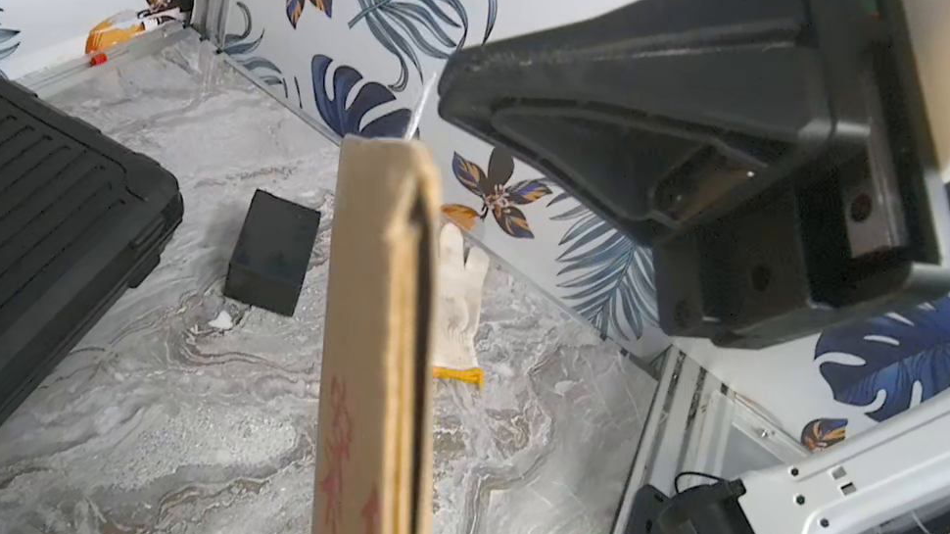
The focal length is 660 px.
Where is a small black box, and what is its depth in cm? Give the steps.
Position in the image: (270, 261)
Endpoints: (256, 306), (289, 202)
Size in the image = √((289 − 256)² + (306 − 202)²) = 109 px
True size ≈ 11.2 cm
Depth = focal length × true size / size in the image = 660 × 11.2 / 109 = 67.8 cm
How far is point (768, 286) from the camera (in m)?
0.164
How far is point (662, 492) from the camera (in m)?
0.654
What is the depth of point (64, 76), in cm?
72.9
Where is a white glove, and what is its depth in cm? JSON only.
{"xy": [465, 272], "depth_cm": 75.3}
